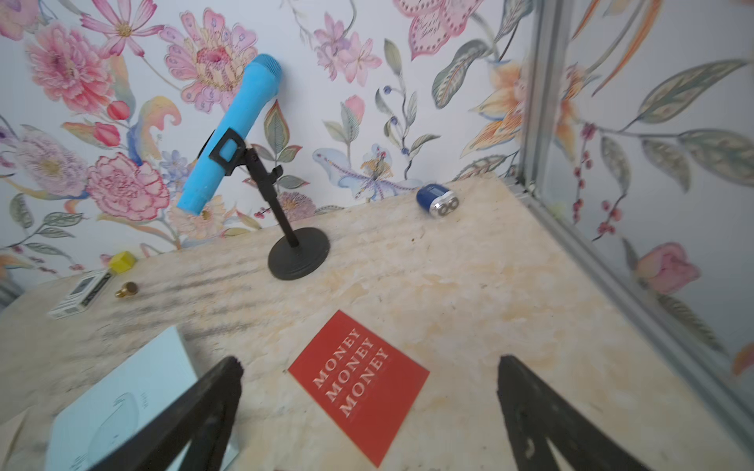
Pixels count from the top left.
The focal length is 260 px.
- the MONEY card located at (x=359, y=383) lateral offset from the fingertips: 1.2 cm to the left.
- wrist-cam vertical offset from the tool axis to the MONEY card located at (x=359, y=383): 19.0 cm down.
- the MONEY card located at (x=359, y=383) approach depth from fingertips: 12.7 cm.
